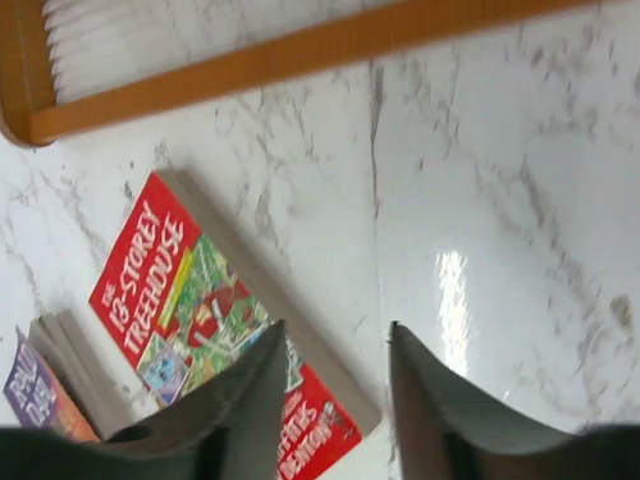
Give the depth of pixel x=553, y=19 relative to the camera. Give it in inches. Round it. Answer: I'd estimate 8in.
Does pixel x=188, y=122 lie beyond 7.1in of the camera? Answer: Yes
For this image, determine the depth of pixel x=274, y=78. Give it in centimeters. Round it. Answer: Somewhere near 26cm.
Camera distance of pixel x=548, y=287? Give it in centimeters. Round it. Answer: It's about 21cm away.
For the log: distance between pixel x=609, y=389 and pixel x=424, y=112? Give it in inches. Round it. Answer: I get 6in.
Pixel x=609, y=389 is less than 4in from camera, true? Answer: No
